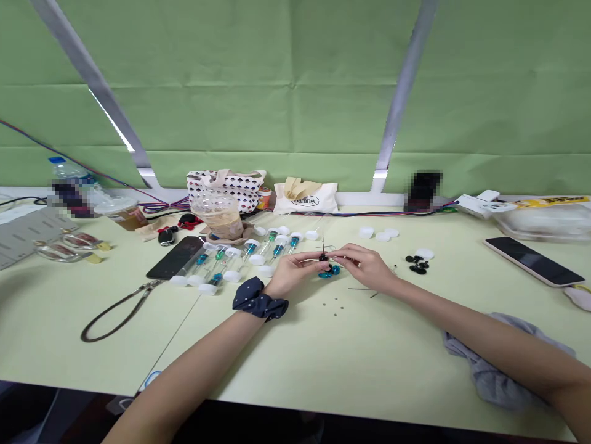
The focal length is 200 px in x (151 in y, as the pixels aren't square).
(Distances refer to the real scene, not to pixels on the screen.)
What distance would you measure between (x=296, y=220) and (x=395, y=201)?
1.102 feet

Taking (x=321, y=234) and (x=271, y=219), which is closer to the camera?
(x=321, y=234)

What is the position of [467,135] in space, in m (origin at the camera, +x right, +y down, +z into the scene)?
(0.407, -0.269, 0.441)

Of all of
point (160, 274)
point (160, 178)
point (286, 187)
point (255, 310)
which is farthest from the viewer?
point (160, 178)

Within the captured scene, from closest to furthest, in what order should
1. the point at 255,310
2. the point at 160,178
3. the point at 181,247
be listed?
the point at 255,310
the point at 181,247
the point at 160,178

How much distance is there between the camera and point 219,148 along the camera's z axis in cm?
58.8

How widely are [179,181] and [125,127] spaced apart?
257 mm

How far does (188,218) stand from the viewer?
62.5 cm

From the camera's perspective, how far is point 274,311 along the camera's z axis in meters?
0.293

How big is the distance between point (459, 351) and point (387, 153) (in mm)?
604

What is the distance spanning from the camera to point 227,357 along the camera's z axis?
268 millimetres

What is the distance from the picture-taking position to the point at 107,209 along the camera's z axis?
56.1 centimetres

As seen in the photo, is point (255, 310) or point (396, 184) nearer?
point (255, 310)

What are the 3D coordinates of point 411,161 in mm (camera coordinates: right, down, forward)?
(332, -227, 540)

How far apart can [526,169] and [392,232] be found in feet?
1.431

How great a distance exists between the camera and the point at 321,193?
59.7 centimetres

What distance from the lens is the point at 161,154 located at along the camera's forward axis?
2.070 feet

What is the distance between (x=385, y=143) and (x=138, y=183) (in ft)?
2.689

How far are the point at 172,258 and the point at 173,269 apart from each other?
4.2cm

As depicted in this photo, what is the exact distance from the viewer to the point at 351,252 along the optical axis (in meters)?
0.329

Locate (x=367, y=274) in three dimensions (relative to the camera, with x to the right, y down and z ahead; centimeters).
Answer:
(11.6, 11.2, 30.6)

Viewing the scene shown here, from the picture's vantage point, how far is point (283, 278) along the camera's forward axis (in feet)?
1.085

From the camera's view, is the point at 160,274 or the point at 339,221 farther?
the point at 339,221
